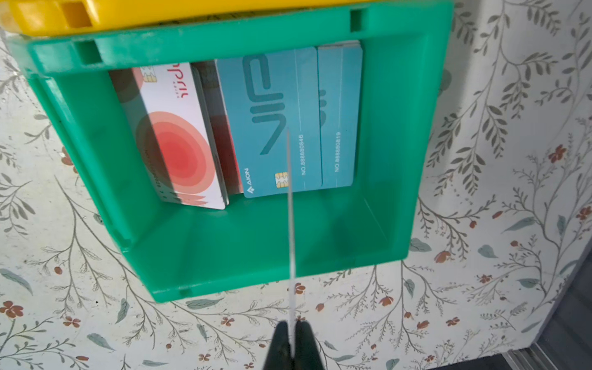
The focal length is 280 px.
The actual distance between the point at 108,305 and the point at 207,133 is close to 7.9 inches.
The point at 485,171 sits 9.3 inches from the camera.
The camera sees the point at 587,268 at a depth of 13.8 inches.
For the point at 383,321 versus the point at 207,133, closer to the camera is the point at 207,133.
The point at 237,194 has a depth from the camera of 8.0 inches.
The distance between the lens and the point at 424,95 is 4.3 inches.
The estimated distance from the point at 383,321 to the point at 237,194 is 9.3 inches.
